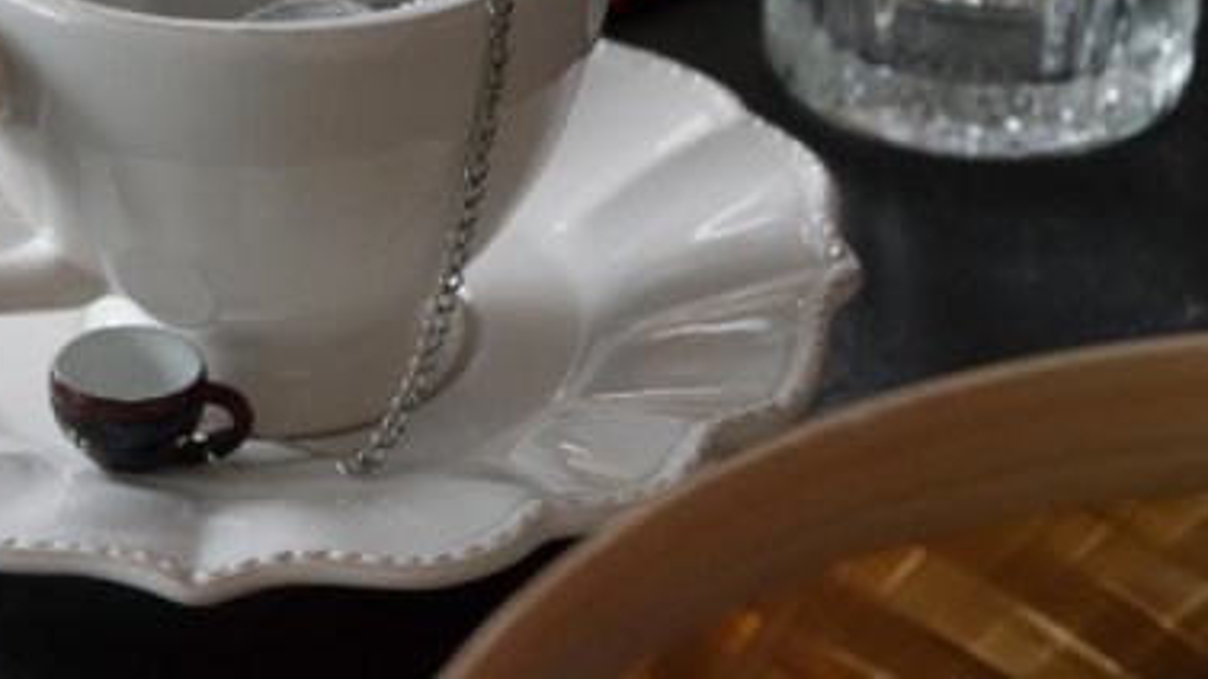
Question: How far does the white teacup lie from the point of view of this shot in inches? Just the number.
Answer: 23.7

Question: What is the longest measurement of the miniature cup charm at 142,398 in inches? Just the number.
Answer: 1.1

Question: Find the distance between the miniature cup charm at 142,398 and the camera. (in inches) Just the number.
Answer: 24.7

